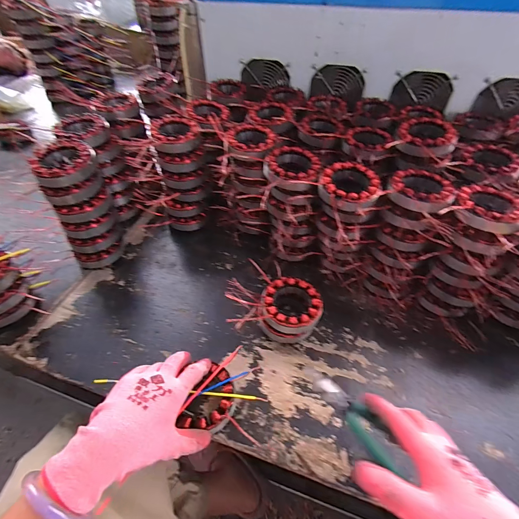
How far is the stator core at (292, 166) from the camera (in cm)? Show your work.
Edge pixels: (263, 168), (321, 168)
Actual span ~ 9.1 cm
Span in the image = 321 - 263 = 58 px
Focal length ~ 290 px
Depth = focal length * actual span / span in the image = 290 * 9.1 / 58 = 45.5 cm
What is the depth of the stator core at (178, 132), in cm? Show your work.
Edge pixels: (151, 135), (200, 135)
Actual span ~ 8.7 cm
Span in the image = 200 - 151 = 49 px
Depth = focal length * actual span / span in the image = 290 * 8.7 / 49 = 51.5 cm
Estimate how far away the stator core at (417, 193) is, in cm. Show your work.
Edge pixels: (388, 181), (454, 199)
Actual span ~ 9.7 cm
Span in the image = sqrt((454 - 388)**2 + (199 - 181)**2) = 68 px
Depth = focal length * actual span / span in the image = 290 * 9.7 / 68 = 41.4 cm
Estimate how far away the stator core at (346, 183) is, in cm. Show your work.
Edge pixels: (318, 186), (382, 186)
Actual span ~ 9.4 cm
Span in the image = 382 - 318 = 64 px
Depth = focal length * actual span / span in the image = 290 * 9.4 / 64 = 42.6 cm
